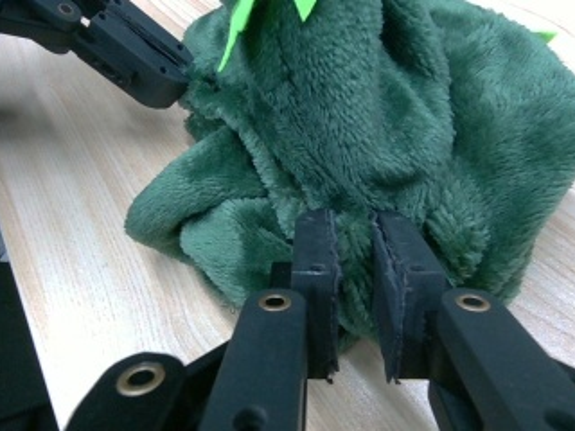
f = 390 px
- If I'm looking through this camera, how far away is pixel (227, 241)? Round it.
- about 12 centimeters
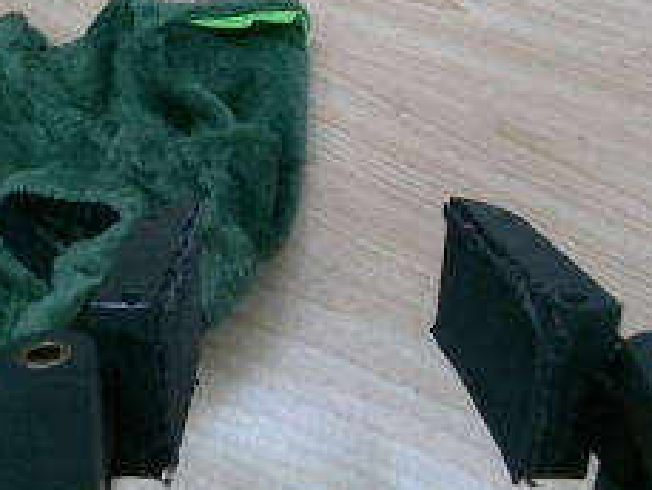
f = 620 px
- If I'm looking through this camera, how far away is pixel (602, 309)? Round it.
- about 7 centimeters
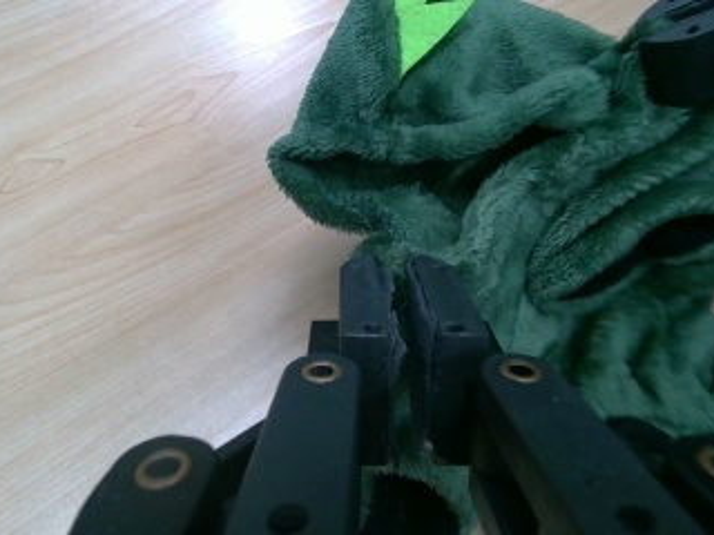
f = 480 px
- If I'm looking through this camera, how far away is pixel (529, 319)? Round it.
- about 14 centimeters
